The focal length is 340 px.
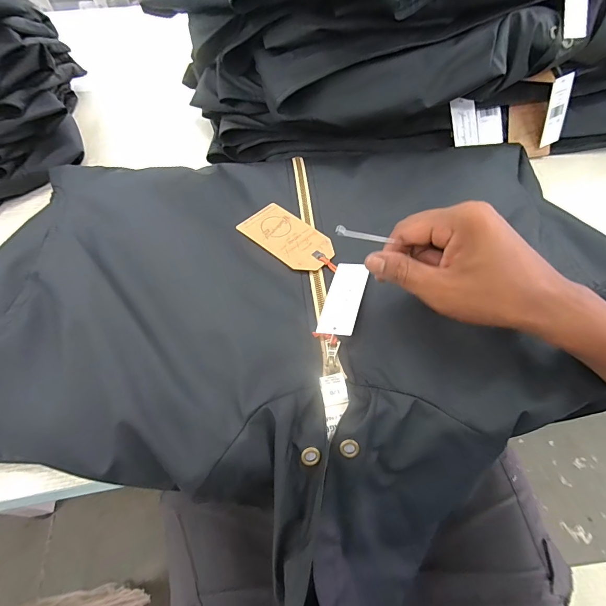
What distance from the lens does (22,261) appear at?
10.68 inches

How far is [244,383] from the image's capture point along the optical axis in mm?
259

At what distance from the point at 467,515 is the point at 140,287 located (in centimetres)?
45.9

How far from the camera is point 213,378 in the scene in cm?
25.9

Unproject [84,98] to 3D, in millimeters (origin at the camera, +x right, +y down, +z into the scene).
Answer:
(-387, -362, 605)

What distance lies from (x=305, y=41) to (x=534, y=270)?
1.132 ft

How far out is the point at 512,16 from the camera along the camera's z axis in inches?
14.24

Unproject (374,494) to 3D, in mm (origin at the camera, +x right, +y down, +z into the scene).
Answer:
(59, 157, 279)

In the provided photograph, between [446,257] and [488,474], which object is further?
[488,474]

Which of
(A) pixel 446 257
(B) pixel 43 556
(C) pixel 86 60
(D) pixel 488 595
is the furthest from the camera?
(B) pixel 43 556

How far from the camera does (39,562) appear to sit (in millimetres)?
816

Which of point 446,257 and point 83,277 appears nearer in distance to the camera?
point 446,257

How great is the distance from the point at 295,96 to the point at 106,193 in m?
0.234

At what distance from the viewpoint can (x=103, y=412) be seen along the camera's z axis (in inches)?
8.94

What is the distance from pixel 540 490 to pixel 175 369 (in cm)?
108.6

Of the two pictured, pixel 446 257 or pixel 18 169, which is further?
pixel 18 169

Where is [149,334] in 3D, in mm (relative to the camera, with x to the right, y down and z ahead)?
(-119, 24, 264)

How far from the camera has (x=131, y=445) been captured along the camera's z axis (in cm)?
22.8

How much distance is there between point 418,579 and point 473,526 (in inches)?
3.59

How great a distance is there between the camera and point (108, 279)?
0.926 feet

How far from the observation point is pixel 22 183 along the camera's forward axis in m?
0.435

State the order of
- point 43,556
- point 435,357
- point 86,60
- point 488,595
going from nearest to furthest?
point 435,357 → point 488,595 → point 86,60 → point 43,556

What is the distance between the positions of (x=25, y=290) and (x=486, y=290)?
1.068 ft
